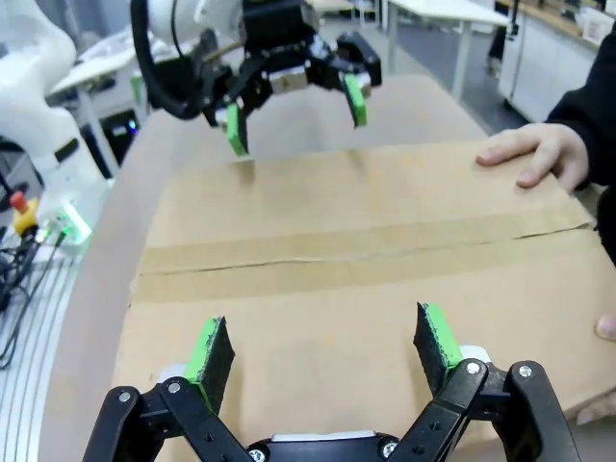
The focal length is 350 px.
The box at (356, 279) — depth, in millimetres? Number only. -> 203
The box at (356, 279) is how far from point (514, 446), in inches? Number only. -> 5.4
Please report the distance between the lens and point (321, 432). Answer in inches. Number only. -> 5.7
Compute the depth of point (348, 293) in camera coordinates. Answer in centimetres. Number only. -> 19.7
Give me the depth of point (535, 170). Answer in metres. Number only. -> 0.247
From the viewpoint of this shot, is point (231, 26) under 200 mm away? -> No
